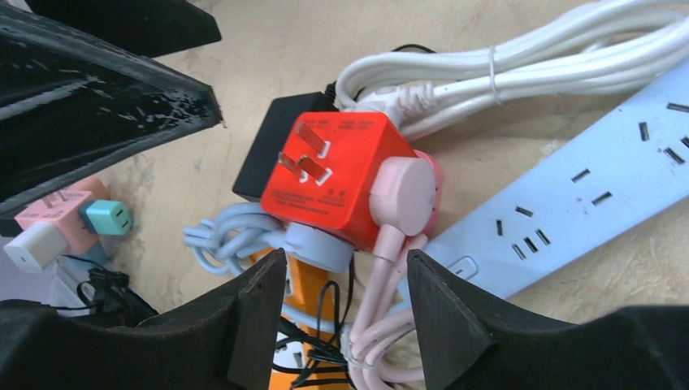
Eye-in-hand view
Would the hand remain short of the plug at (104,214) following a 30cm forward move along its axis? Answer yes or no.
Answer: no
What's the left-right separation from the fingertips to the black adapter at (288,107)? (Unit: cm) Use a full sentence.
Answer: The left-right offset of the black adapter at (288,107) with respect to the end effector is 3.8cm to the left.
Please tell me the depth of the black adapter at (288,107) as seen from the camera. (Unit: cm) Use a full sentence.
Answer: The camera sees the black adapter at (288,107) at a depth of 22.5cm.
